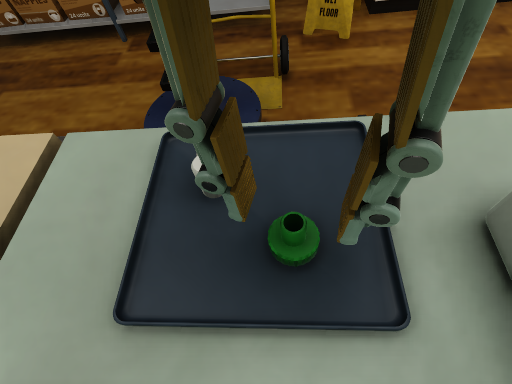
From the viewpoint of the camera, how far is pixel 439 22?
0.08 metres

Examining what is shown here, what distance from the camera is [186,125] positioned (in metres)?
0.14

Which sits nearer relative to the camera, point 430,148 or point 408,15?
point 430,148

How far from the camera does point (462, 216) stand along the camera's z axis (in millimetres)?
271

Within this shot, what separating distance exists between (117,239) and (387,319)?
0.26 meters

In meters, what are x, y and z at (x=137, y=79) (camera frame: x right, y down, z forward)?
(-0.745, -0.708, 1.819)

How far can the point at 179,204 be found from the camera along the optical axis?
30.7cm

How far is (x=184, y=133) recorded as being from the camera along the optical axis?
5.73 inches

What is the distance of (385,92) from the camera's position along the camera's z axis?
4.982 ft

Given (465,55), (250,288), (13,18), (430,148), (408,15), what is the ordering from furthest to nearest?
1. (13,18)
2. (408,15)
3. (250,288)
4. (430,148)
5. (465,55)

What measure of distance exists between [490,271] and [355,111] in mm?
1350

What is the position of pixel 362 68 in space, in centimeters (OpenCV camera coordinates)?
(60.5, -70.2, 164.4)

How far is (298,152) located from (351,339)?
19.2 centimetres

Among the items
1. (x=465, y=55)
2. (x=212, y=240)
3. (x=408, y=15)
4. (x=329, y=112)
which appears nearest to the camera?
(x=465, y=55)

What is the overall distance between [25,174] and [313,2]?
1902mm

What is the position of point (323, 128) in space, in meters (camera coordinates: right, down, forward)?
(0.079, -0.075, 0.340)

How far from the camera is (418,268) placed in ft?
0.82

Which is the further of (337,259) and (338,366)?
(337,259)

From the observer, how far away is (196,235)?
11.22 inches

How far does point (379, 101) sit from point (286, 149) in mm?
1367

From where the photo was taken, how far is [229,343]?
23.4 centimetres

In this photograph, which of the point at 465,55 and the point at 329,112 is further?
the point at 329,112

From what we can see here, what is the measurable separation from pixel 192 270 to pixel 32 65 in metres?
2.53
